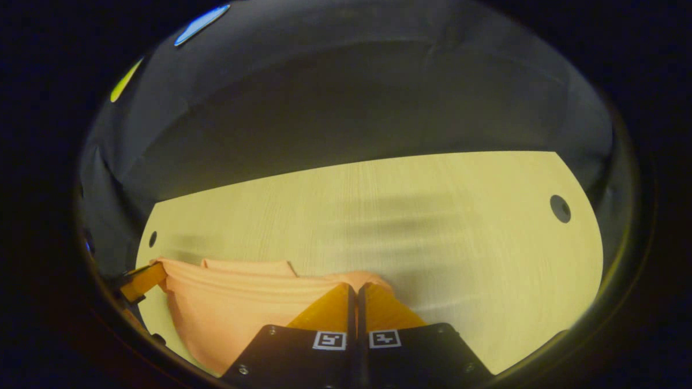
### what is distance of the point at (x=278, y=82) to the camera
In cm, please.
18.8 cm.

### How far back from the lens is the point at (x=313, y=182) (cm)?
29.5 cm.

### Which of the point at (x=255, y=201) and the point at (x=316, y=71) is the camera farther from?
The point at (x=255, y=201).

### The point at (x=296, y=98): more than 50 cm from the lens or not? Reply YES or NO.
NO.

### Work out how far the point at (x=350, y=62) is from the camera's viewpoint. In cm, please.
17.1 cm.

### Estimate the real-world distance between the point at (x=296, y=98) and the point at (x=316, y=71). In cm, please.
5.0 cm.

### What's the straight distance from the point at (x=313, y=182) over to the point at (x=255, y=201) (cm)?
10.9 cm.

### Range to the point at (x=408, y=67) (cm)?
17.2 cm.

